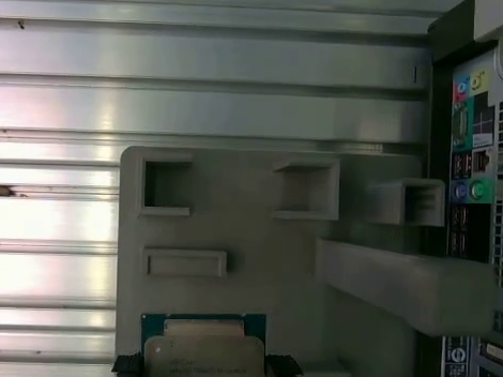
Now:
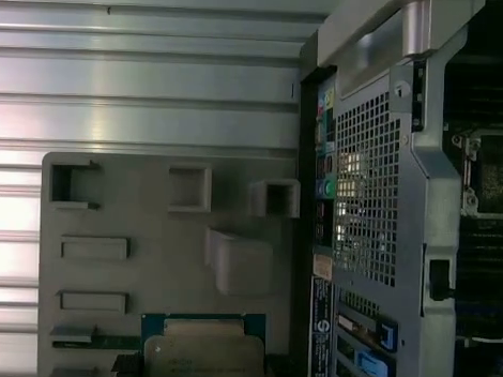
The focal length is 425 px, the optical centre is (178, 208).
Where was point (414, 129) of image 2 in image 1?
out of view
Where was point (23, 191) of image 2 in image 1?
[95, 193]
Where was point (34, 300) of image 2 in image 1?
[109, 324]
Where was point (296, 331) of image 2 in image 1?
[423, 361]
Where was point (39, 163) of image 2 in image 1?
[115, 160]
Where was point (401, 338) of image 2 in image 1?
out of view
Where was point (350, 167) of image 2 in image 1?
out of view
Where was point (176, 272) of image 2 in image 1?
[279, 291]
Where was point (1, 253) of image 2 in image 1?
[69, 268]
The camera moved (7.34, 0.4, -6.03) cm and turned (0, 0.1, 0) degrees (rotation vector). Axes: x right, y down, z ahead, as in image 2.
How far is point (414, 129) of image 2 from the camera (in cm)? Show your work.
In image 1: out of view, so can't triangulate
Depth by eye ≈ 21.7 cm
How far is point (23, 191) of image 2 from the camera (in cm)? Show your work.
In image 1: (95, 193)
Lens distortion: small
With the camera's turn undone = (95, 193) rotated by (0, -0.1, 0) degrees = (94, 193)
Shift in x = 94 - 23 = 71 px
Pixels from centre = 94 - 178 = -84 px
Depth = (focal length × move right - pixels from centre × move ahead) / shift = (425 × 7.34 - (-84) × (-6.03)) / 71 = (3119.5 - 506.52) / 71 = 2612.98 / 71 = 36.8 cm
